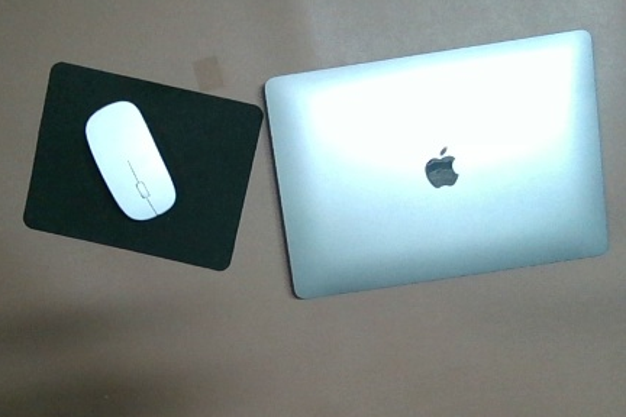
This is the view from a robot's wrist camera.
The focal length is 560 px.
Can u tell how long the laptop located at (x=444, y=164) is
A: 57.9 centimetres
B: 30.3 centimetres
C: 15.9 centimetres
B
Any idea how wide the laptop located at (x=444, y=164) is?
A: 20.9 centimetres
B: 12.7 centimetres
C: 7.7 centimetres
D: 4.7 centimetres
A
